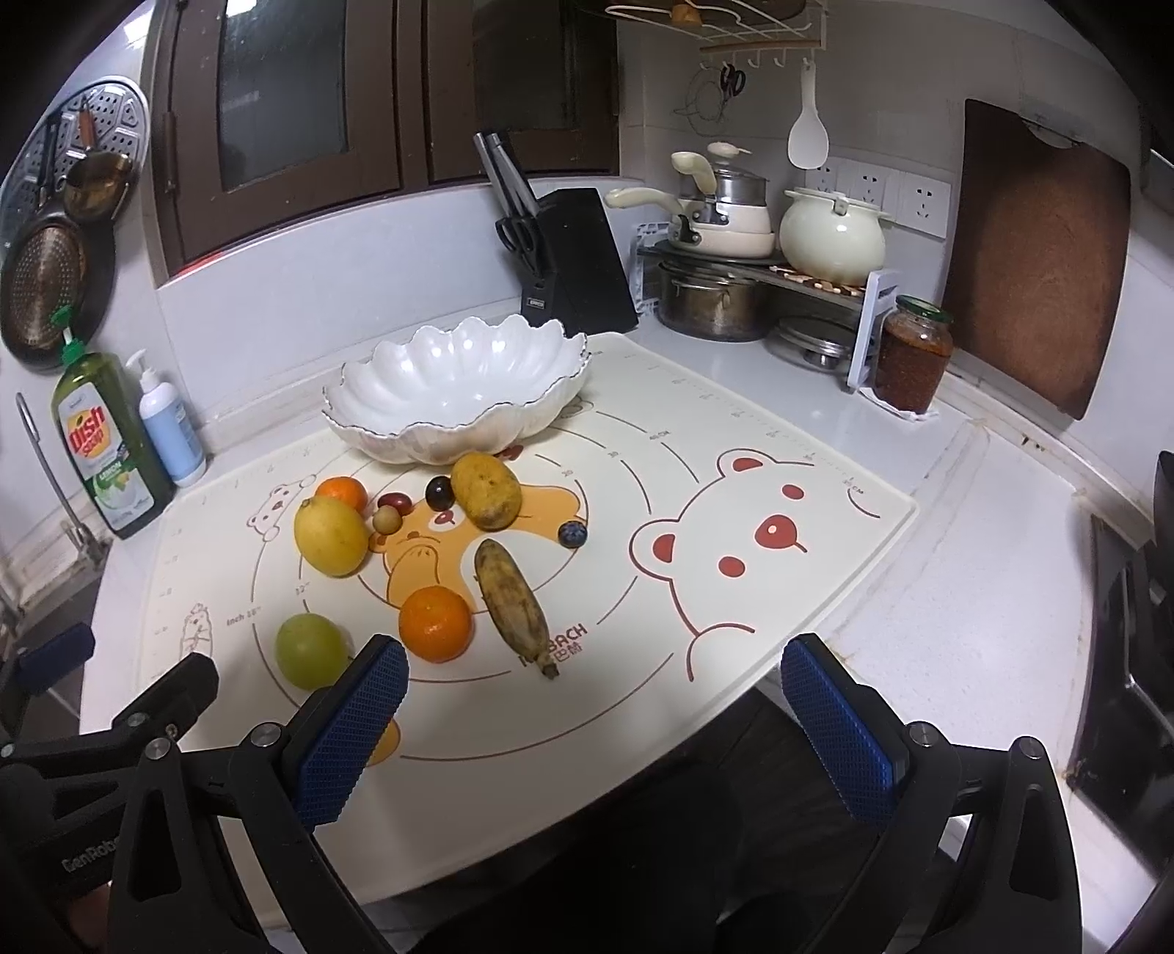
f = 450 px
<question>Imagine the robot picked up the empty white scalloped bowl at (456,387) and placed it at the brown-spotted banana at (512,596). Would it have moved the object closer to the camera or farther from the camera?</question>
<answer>closer</answer>
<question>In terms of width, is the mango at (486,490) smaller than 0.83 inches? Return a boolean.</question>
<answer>false</answer>
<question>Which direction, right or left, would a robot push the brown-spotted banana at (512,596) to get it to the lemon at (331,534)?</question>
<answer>left</answer>
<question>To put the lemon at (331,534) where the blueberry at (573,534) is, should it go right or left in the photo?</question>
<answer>right</answer>
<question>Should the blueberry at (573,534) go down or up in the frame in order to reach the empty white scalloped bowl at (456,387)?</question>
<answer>up</answer>
